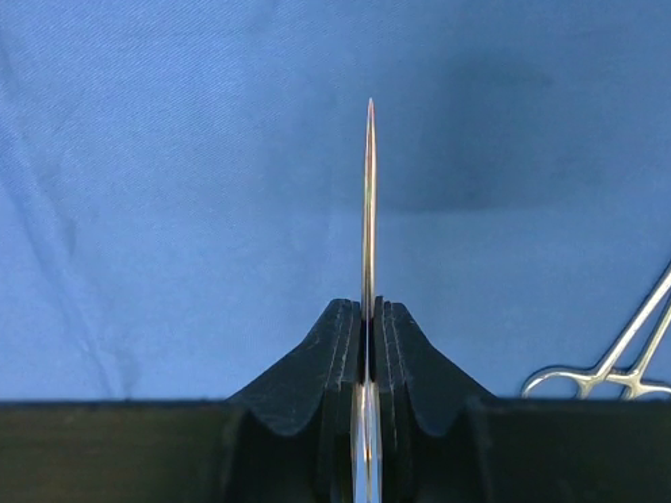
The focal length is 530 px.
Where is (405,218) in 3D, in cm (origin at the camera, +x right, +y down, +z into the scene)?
(2.4, -1.1, 17.9)

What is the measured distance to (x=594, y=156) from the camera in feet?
0.543

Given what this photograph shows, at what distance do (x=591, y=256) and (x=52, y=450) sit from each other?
0.616 feet

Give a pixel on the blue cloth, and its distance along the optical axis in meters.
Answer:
[144,119], 0.162 meters

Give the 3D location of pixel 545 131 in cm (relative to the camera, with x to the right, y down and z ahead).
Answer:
(6.6, -3.7, 16.1)

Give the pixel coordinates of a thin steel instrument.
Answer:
(369, 215)

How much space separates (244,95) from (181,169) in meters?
0.032

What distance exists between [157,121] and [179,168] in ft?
0.053

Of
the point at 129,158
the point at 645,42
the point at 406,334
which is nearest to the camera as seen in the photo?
the point at 406,334

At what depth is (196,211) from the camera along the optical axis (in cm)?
17.9

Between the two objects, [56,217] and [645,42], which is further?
[56,217]

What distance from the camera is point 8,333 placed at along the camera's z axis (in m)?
0.208

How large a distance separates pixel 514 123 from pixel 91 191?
13.6 centimetres

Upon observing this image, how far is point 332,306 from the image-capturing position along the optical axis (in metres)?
0.137

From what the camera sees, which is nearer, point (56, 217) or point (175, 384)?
point (56, 217)

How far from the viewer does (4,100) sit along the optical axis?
6.30 inches

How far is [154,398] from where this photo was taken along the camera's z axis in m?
0.224

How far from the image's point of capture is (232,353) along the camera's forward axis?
212 millimetres

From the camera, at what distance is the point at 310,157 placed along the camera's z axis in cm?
16.8
